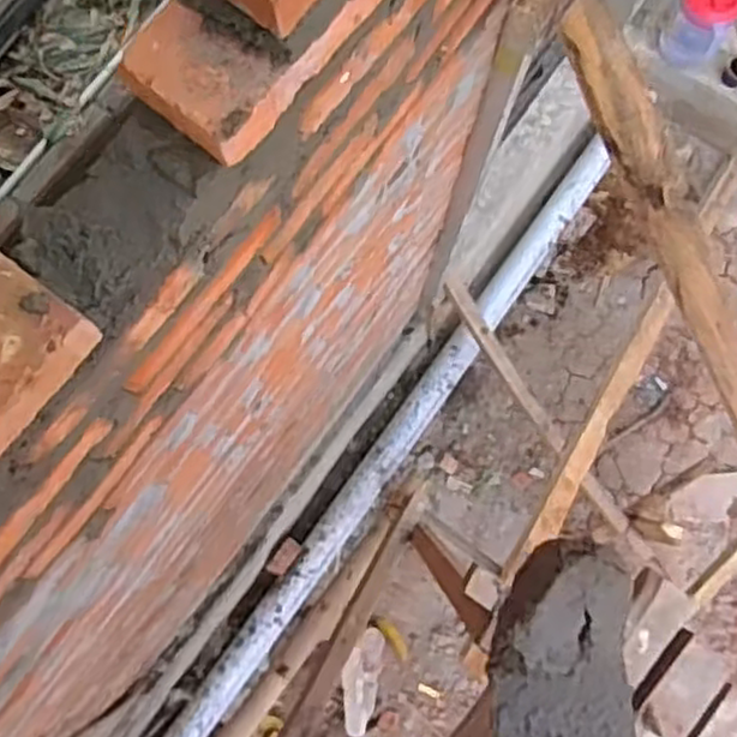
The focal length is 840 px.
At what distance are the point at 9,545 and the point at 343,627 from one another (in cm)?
97.0

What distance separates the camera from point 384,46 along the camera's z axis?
0.551 m

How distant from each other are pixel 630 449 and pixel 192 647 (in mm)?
1278

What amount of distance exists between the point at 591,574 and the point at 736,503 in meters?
1.966

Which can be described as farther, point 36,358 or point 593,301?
point 593,301

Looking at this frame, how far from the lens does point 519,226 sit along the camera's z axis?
7.765 feet

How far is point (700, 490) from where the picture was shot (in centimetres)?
235.2

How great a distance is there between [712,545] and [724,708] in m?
1.460

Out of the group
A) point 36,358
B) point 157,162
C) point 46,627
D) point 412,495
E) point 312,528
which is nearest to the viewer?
point 36,358

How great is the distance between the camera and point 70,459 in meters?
0.547

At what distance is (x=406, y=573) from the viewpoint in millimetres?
2415

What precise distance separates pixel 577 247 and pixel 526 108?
47.7 cm

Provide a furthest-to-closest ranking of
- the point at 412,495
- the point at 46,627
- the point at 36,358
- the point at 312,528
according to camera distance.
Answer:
1. the point at 312,528
2. the point at 412,495
3. the point at 46,627
4. the point at 36,358

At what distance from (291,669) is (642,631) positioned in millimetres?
883

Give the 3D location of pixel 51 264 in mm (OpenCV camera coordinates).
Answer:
(-175, -59, 460)

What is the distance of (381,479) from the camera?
88.95 inches

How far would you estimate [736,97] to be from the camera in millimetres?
2280

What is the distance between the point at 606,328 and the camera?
2.424 meters

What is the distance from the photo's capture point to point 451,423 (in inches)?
95.76

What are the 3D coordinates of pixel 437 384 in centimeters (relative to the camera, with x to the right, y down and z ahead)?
(18.8, 3.3, 232.1)

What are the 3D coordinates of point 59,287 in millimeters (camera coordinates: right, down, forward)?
(-169, -46, 459)

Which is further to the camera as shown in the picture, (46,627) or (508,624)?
(46,627)

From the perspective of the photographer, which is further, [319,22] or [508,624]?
[508,624]
